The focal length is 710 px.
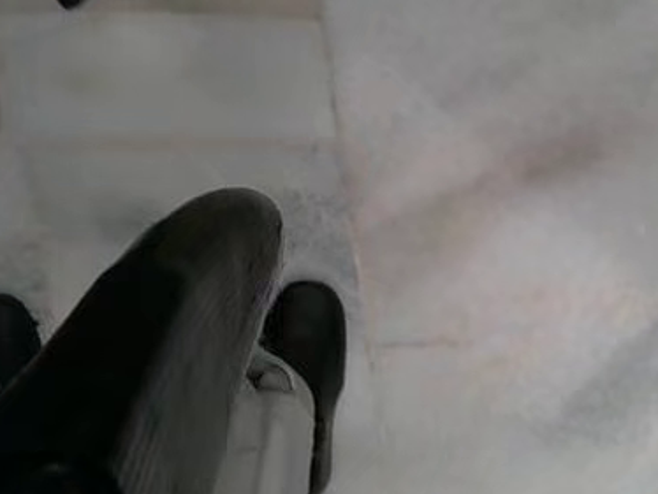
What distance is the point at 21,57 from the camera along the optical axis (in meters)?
0.670

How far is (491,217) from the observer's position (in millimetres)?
634

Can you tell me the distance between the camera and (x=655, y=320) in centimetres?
62.4

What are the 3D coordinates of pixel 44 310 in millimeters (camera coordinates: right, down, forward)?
(-256, 56, 676)

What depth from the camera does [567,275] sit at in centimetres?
63.0

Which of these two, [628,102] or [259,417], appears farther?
[628,102]

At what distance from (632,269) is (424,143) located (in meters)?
0.221

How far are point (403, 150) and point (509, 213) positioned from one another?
112 millimetres

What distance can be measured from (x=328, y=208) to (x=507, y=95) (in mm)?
193

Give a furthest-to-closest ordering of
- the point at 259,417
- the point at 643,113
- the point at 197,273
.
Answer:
1. the point at 643,113
2. the point at 259,417
3. the point at 197,273

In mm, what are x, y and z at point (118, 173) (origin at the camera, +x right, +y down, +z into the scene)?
(-190, -68, 664)

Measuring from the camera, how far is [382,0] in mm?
636

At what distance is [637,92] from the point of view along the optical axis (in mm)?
618

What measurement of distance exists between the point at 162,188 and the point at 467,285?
290 millimetres

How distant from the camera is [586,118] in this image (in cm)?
62.3

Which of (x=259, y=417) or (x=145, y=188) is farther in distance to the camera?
(x=145, y=188)

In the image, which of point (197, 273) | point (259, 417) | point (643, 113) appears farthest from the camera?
point (643, 113)

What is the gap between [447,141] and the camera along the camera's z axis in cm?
63.5

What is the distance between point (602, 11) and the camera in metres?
0.618

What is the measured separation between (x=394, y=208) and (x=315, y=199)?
7.2 centimetres

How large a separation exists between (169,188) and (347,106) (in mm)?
178

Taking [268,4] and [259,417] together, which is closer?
[259,417]

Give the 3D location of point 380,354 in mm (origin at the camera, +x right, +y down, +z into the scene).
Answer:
(48, 96, 650)
